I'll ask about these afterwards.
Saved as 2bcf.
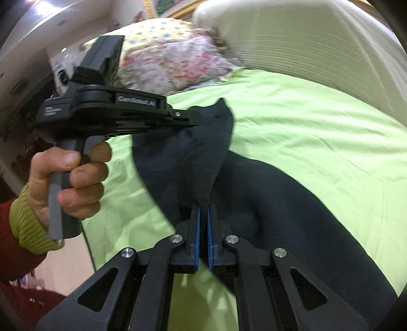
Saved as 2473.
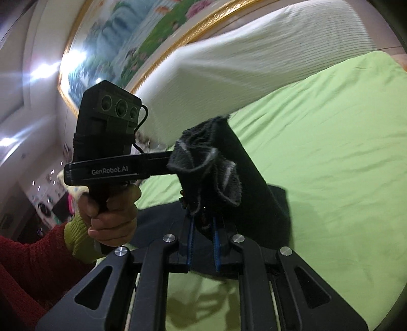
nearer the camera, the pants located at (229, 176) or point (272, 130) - the pants located at (229, 176)
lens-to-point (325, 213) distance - 129 millimeters
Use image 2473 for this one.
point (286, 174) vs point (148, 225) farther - point (148, 225)
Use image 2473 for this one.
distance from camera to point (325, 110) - 240 millimeters
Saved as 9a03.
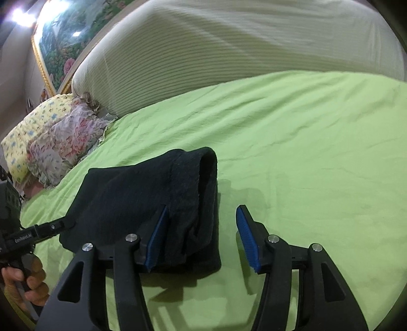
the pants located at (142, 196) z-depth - 141 millimeters
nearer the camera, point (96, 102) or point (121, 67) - point (121, 67)
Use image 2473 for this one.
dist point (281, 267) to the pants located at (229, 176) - 63 millimeters
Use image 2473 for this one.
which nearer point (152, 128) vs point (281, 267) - point (281, 267)
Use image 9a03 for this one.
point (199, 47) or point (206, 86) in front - point (199, 47)
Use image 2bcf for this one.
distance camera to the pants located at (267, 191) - 142 millimeters
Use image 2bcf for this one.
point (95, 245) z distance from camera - 183 millimeters
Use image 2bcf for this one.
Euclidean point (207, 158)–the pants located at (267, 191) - 75 millimeters
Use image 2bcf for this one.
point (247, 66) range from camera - 492 millimeters
